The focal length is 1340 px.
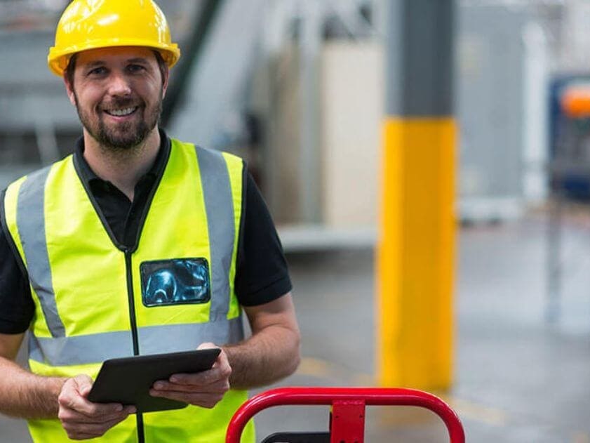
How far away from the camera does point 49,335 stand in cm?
334

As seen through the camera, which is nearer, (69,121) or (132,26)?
(132,26)

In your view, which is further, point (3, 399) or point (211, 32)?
point (211, 32)

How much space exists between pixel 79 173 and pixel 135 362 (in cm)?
73

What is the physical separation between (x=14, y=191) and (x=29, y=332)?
0.38 meters

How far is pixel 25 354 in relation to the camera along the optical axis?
1152 cm

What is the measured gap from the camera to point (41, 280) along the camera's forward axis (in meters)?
3.25

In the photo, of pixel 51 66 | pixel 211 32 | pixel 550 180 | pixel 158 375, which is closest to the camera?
pixel 158 375

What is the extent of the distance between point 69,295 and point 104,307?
0.30 feet

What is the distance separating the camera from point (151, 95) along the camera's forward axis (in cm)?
321

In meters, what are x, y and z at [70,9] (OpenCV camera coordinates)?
(-0.56, -0.53, 3.38)

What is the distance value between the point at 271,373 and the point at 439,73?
5977mm

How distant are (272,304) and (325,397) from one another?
1.64ft

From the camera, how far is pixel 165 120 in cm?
1448

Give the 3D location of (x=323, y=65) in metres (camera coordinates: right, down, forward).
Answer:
(0.34, -1.91, 16.47)

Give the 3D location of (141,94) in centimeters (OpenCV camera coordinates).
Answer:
(-36, -30, 319)

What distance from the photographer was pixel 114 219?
329cm

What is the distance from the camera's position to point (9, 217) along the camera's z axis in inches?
130

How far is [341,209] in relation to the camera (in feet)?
54.4

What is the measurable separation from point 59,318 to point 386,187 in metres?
6.12

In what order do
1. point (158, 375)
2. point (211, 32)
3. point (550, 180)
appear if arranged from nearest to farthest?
point (158, 375) → point (211, 32) → point (550, 180)

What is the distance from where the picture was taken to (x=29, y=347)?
11.5 feet
